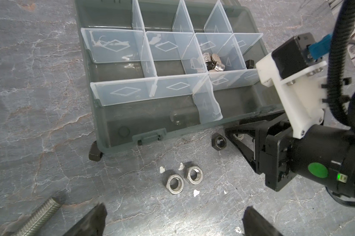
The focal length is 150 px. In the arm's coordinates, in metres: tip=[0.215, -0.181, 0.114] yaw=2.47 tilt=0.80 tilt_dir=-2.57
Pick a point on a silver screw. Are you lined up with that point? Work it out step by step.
Silver screw: at (27, 224)
Going straight down, the gripper lands at: (147, 193)
Gap right in the picture: about -0.117 m
Gap up in the picture: about -0.020 m
Picture right, in the arm's axes = (cos(yaw), sin(yaw)) = (cos(2.47), sin(2.47)) = (-0.783, 0.622)
Picture up, in the arm's axes = (-sin(yaw), cos(yaw)) = (-0.622, -0.783)
Move = gap right * picture right + gap up * picture up = -0.117 * (-0.783, 0.622) + (-0.020) * (-0.622, -0.783) = (0.104, -0.057) m
New position = tip + move = (0.215, -0.181) + (0.104, -0.057) = (0.319, -0.238) m
Length of the move = sqrt(0.104^2 + (-0.057)^2) = 0.119 m
Lined up (within 0.02 m)? 0.119 >= 0.02, so no
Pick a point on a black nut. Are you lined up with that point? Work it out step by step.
Black nut: at (219, 143)
Going straight down, the gripper lands at: (147, 193)
Gap right in the picture: about 0.116 m
Gap up in the picture: about 0.068 m
Picture right, in the arm's axes = (cos(yaw), sin(yaw)) = (cos(2.47), sin(2.47)) = (-0.783, 0.622)
Picture up, in the arm's axes = (-sin(yaw), cos(yaw)) = (-0.622, -0.783)
Move = gap right * picture right + gap up * picture up = 0.116 * (-0.783, 0.622) + 0.068 * (-0.622, -0.783) = (-0.133, 0.019) m
New position = tip + move = (0.215, -0.181) + (-0.133, 0.019) = (0.082, -0.162) m
Length of the move = sqrt((-0.133)^2 + 0.019^2) = 0.134 m
Lined up (within 0.02 m)? 0.134 >= 0.02, so no
